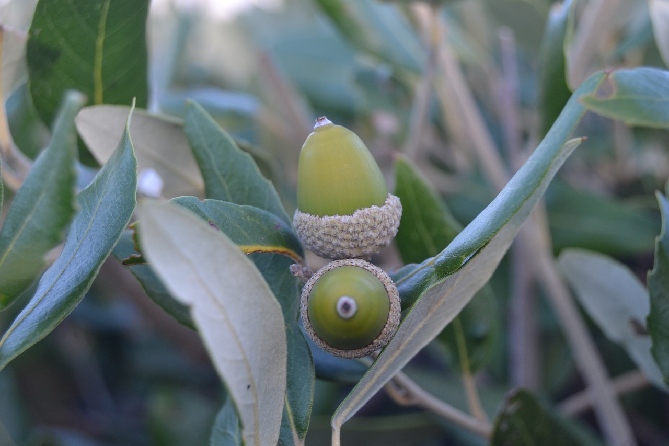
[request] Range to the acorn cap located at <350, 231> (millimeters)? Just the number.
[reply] 120
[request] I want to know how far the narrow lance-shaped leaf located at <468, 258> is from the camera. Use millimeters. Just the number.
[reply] 111
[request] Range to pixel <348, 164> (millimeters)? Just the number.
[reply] 119
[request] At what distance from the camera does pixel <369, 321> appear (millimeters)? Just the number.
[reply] 110
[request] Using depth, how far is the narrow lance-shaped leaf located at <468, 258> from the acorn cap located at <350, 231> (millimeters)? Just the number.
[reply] 19
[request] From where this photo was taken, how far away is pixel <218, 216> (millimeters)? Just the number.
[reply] 112
